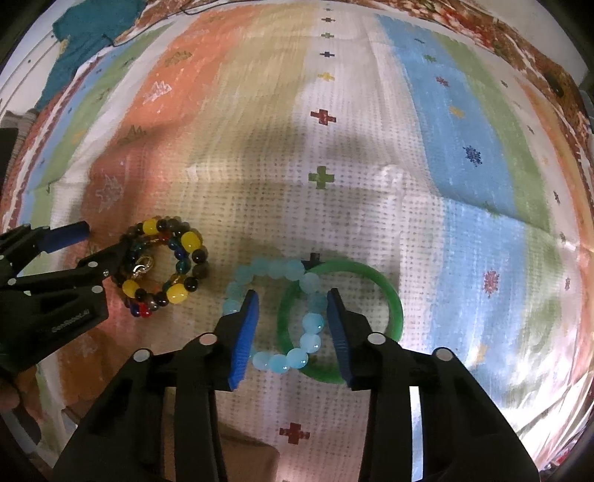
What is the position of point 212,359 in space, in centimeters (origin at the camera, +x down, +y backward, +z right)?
(4.1, -6.9, -3.0)

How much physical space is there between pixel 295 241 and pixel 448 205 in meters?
0.110

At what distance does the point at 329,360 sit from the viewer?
0.394 feet

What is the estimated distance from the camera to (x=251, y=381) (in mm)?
121

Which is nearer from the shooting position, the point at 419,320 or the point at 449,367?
the point at 449,367

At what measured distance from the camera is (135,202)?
15.1cm

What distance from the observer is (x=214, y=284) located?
0.445 feet

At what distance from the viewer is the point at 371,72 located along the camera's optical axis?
17.4 cm

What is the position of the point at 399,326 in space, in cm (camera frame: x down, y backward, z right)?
(4.8, -11.5, 5.9)

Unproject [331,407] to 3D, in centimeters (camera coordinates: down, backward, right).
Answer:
(10.2, -11.3, 2.2)

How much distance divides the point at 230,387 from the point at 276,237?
0.093m

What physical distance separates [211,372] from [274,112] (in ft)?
0.577

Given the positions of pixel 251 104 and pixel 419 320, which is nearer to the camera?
pixel 419 320

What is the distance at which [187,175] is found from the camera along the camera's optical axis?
15.2cm

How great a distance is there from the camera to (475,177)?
145mm

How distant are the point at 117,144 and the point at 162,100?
6.6 cm

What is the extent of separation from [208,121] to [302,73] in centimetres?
9.9

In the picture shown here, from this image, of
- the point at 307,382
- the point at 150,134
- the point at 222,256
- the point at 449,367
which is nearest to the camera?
the point at 449,367

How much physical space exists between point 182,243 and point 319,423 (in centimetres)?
14.8

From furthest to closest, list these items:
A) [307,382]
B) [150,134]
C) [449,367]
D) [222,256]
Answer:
[150,134]
[222,256]
[307,382]
[449,367]

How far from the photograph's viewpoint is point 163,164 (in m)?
0.156

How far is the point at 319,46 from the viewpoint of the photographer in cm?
18.8
